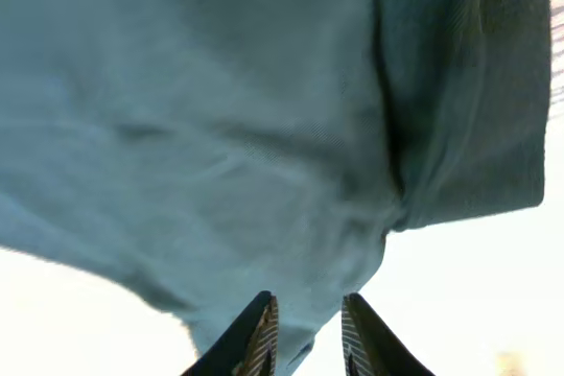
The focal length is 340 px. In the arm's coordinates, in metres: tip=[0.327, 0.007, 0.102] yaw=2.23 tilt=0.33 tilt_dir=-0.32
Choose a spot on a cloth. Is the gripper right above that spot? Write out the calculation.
Cloth: at (238, 136)
Spot straight below the gripper: (362, 145)
Error right in the picture: about -0.069 m
Error up in the picture: about -0.003 m
Picture right, in the arm's axes = (cos(yaw), sin(yaw)) = (cos(2.23), sin(2.23)) = (-0.612, 0.790)
Picture up, in the arm's axes = (-sin(yaw), cos(yaw)) = (-0.790, -0.612)
Move = error right * picture right + error up * picture up = -0.069 * (-0.612, 0.790) + (-0.003) * (-0.790, -0.612) = (0.045, -0.053) m
Target = tip + move = (0.327, 0.007) + (0.045, -0.053) = (0.372, -0.046) m
Length of the move = sqrt(0.045^2 + (-0.053)^2) = 0.070 m
Lined up (within 0.02 m)? 0.070 >= 0.02, so no
